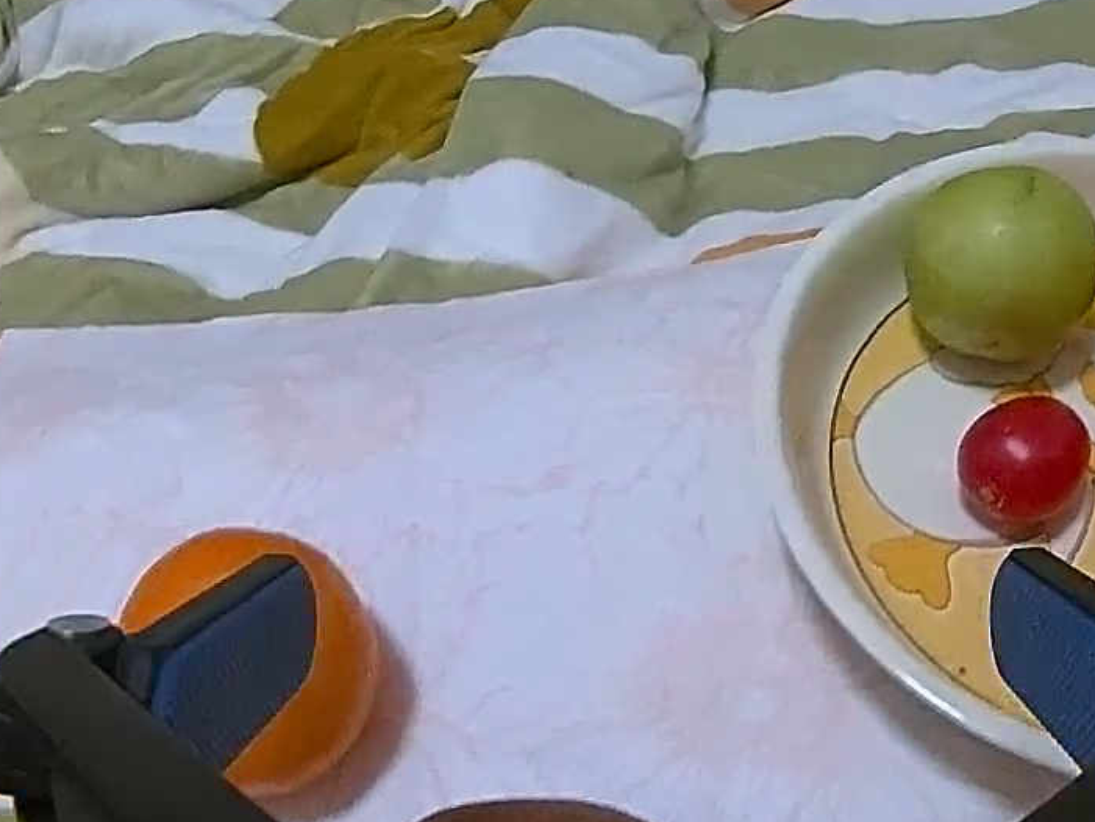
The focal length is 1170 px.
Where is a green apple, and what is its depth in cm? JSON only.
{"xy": [1003, 253], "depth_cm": 28.4}
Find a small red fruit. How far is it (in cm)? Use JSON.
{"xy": [1020, 458], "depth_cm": 26.1}
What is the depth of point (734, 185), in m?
0.672
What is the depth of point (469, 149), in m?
0.616
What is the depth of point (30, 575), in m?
0.279
